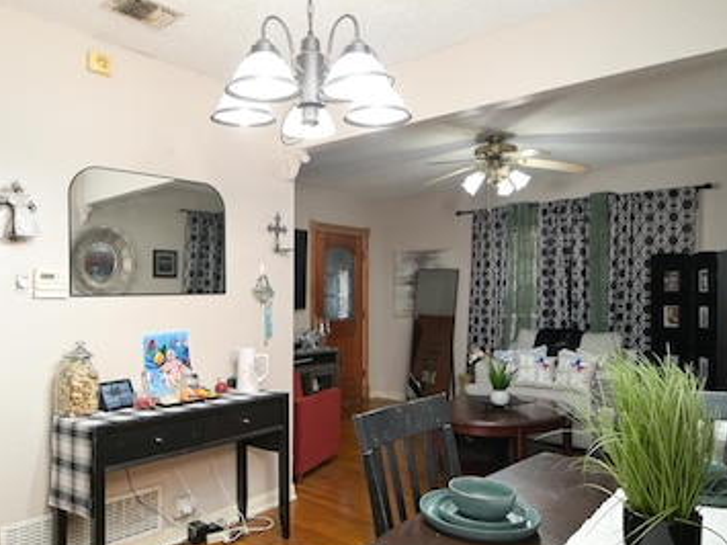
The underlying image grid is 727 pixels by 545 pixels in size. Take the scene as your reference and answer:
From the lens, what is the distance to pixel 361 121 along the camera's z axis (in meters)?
1.65

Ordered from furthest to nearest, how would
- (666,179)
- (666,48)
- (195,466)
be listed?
(666,179) → (195,466) → (666,48)

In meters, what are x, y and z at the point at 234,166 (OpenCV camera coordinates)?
(-0.74, -0.59, 3.19)

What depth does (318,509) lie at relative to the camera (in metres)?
3.34

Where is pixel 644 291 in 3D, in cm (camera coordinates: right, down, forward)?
(244, 18, 547)

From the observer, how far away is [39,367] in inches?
90.5

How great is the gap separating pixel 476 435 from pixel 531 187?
11.0ft

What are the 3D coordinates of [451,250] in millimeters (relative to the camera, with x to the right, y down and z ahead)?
(950, -235, 6688)

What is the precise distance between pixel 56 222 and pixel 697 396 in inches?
92.4

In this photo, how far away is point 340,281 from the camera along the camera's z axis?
679 centimetres

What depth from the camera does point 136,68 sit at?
2.72 metres

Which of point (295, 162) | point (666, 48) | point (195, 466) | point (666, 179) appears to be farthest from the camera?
point (666, 179)

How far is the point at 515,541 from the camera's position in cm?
129

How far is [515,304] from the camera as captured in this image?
6.12 m

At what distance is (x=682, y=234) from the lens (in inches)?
211

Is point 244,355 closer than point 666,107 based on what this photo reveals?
Yes

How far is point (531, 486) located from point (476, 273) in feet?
15.8

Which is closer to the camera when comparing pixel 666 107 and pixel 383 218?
pixel 666 107

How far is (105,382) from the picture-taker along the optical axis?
2.53 metres

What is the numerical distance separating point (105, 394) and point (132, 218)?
2.78 feet

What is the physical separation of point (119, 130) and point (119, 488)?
67.2 inches

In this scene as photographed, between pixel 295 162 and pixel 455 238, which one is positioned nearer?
pixel 295 162

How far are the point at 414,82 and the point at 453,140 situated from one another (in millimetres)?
1674
